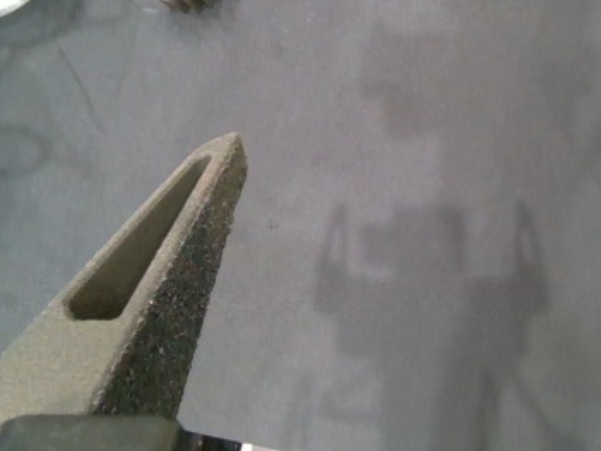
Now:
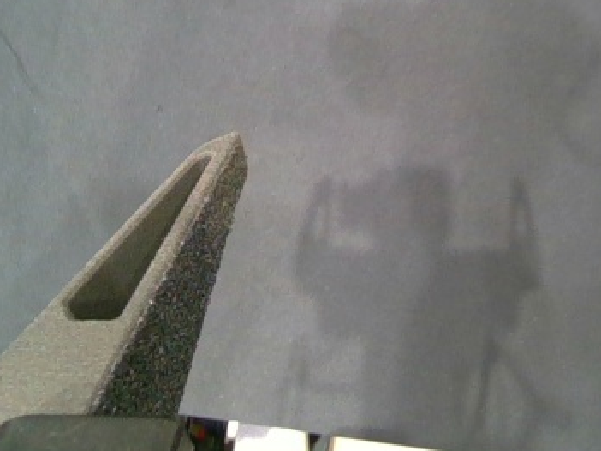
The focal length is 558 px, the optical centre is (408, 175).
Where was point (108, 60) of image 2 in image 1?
[167, 102]
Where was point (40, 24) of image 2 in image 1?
[109, 68]
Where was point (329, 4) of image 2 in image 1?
[369, 58]
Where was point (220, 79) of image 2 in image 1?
[266, 123]
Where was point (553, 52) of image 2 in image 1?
[574, 109]
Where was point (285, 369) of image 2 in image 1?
[309, 397]
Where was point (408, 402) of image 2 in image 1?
[425, 435]
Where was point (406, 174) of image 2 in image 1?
[432, 217]
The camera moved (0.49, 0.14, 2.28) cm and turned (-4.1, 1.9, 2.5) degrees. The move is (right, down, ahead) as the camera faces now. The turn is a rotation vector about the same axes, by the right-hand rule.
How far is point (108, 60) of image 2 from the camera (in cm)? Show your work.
Same point in image 1: (167, 102)
Lens distortion: small
With the camera's turn undone = (167, 102) rotated by (4.1, -1.9, -2.5) degrees = (138, 71)
Parallax in x = 138 − 108 = 30 px
Pixels from centre = 138 − 408 = -270 px
Depth = (focal length × move right − pixels from centre × move ahead) / parallax = (558 × 0.49 − (-270) × 2.28) / 30 = (273.42 − (-615.6)) / 30 = 889.02 / 30 = 29.6 cm
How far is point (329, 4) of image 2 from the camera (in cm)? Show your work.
Same point in image 1: (369, 58)
Lens distortion: small
With the camera's turn undone = (369, 58) rotated by (4.1, -1.9, -2.5) degrees = (343, 17)
Parallax in x = 343 − 329 = 14 px
Pixels from centre = 343 − 408 = -65 px
Depth = (focal length × move right − pixels from centre × move ahead) / parallax = (558 × 0.49 − (-65) × 2.28) / 14 = (273.42 − (-148.2)) / 14 = 421.62 / 14 = 30.1 cm
